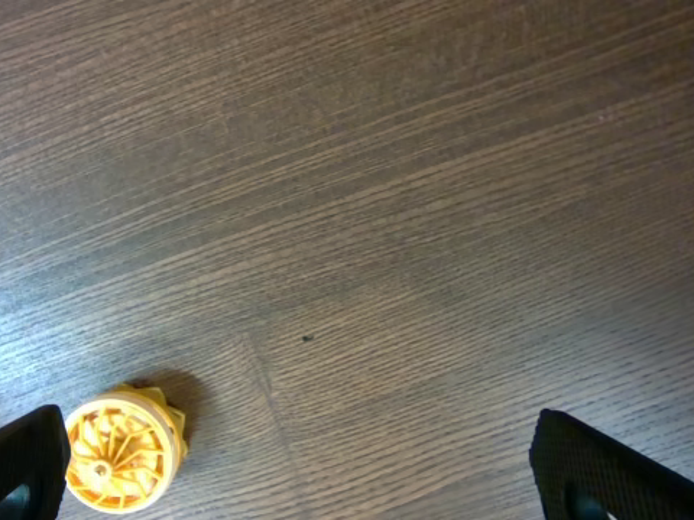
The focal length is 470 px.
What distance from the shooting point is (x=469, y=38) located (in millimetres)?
216

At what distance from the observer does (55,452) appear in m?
0.09

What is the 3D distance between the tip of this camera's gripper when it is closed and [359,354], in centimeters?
12.4

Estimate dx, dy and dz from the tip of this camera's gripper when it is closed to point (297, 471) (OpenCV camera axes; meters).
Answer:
(-0.015, 0.065, 0.123)

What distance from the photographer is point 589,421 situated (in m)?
0.23

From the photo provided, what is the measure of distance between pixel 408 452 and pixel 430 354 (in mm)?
47

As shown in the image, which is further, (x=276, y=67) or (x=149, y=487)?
(x=276, y=67)

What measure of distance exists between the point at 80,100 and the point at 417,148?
0.16 meters

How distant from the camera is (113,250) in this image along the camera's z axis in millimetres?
209

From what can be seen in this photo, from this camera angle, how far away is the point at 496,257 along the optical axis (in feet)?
0.72

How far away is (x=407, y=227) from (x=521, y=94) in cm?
7.9

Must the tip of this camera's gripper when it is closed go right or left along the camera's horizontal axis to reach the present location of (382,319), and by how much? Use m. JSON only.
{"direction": "right", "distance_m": 0.025}

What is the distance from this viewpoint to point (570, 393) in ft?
0.73

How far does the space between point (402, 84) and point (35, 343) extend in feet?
0.69

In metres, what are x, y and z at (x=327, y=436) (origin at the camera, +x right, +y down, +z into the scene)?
(-0.009, 0.082, 0.218)

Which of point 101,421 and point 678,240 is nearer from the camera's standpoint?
point 101,421

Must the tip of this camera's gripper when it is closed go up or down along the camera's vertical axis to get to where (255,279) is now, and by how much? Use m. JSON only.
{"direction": "up", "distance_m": 0.025}

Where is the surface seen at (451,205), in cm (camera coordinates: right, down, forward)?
(4.7, -2.5, 21.8)

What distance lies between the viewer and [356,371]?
0.714 ft

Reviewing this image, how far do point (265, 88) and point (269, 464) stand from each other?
174 millimetres

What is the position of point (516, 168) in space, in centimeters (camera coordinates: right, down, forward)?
(7.6, -4.1, 21.9)

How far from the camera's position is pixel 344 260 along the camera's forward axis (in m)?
0.22

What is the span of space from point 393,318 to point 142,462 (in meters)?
0.12

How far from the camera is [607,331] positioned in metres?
0.22
